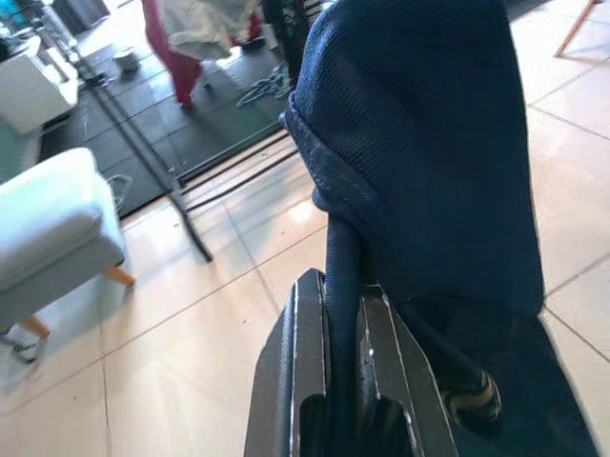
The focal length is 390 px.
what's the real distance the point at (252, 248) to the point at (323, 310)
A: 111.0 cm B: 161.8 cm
A

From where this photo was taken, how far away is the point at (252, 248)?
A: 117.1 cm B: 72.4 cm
A

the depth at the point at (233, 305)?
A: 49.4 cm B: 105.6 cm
B

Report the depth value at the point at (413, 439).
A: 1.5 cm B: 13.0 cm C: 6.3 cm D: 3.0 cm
C

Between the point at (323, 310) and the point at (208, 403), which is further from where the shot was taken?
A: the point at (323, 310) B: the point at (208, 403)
B

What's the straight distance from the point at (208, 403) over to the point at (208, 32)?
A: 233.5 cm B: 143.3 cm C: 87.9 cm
C

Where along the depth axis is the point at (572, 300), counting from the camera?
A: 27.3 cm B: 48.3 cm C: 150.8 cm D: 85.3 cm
D

